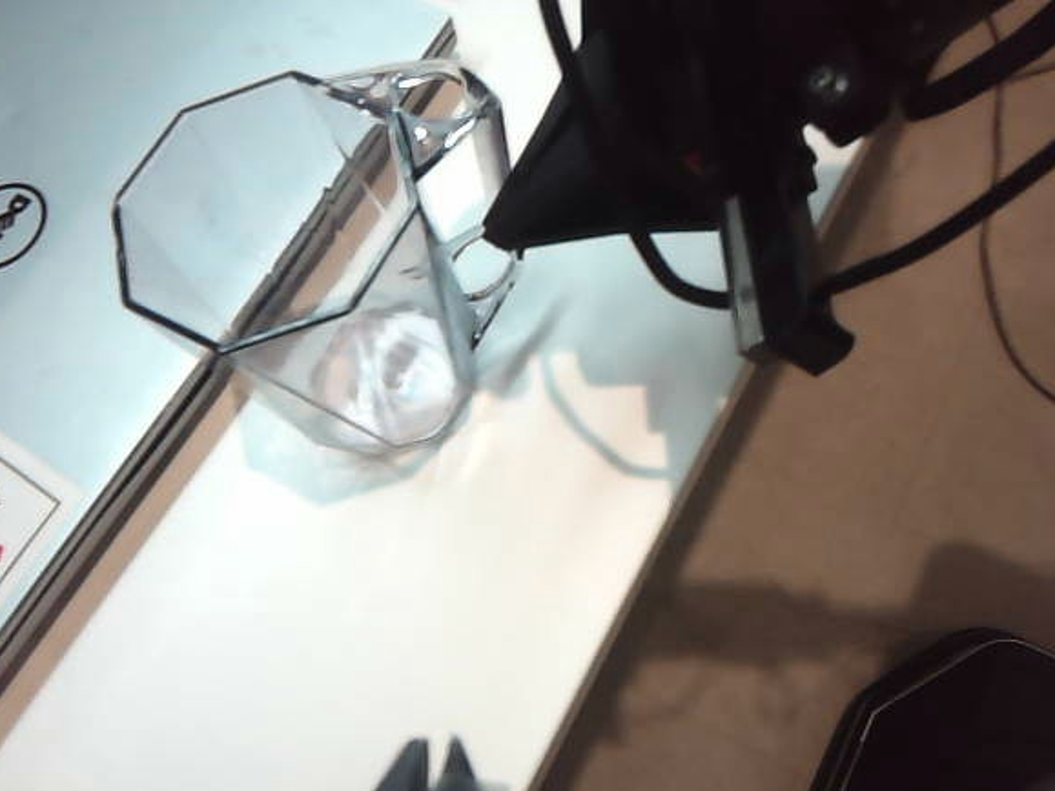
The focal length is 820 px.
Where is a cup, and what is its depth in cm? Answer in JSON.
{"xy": [296, 223], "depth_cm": 28.8}
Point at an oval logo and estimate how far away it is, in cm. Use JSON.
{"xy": [0, 226], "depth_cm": 32.3}
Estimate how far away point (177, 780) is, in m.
0.26
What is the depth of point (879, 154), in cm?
109.8
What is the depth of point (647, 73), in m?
0.18
